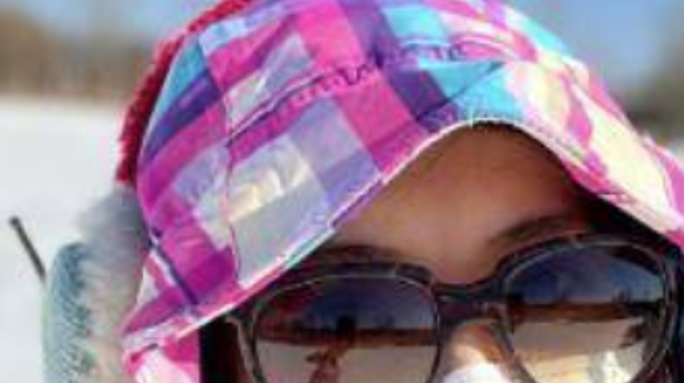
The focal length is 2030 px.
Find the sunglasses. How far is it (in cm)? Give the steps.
Pixel: (407, 326)
Edges: (245, 359), (676, 301)
Span in pixels = sqrt((676 - 245)**2 + (359 - 301)**2) = 435 px
Physical span ~ 14.7 cm
Depth = focal length * physical span / span in pixels = 2030 * 14.7 / 435 = 68.6 cm
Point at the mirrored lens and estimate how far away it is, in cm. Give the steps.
Pixel: (347, 350)
Edges: (258, 361), (436, 340)
Span in pixels = sqrt((436 - 258)**2 + (361 - 340)**2) = 179 px
Physical span ~ 6.0 cm
Depth = focal length * physical span / span in pixels = 2030 * 6.0 / 179 = 68.0 cm
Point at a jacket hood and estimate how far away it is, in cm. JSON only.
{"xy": [343, 139], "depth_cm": 64.3}
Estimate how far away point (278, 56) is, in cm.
66.3
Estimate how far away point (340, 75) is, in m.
0.651
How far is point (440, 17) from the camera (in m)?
0.673
